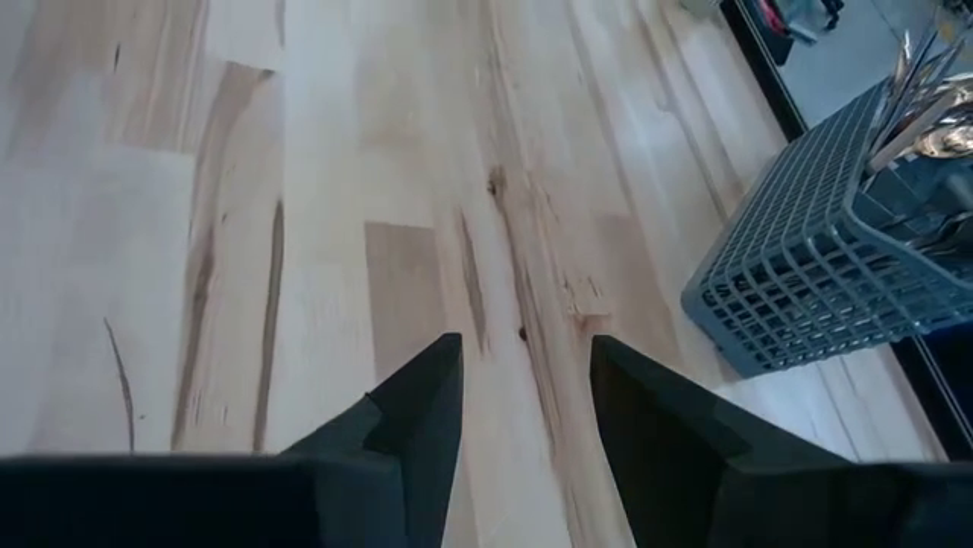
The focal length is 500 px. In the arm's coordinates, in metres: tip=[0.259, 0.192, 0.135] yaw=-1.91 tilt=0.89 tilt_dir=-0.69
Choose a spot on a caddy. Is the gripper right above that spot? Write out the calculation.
Caddy: at (823, 259)
Where the gripper would land: (375, 441)
Error right in the picture ~ 0.243 m
Error up in the picture ~ 0.109 m
Picture right, in the arm's axes = (cos(yaw), sin(yaw)) = (cos(-1.91), sin(-1.91)) = (-0.333, -0.943)
Picture up, in the arm's axes = (-sin(yaw), cos(yaw)) = (0.943, -0.333)
Move = error right * picture right + error up * picture up = 0.243 * (-0.333, -0.943) + 0.109 * (0.943, -0.333) = (0.022, -0.265) m
Target = tip + move = (0.259, 0.192) + (0.022, -0.265) = (0.281, -0.073) m
Distance to move = sqrt(0.022**2 + (-0.265)**2) = 0.266 m
Lined up (within 0.02 m)? 0.266 >= 0.02, so no
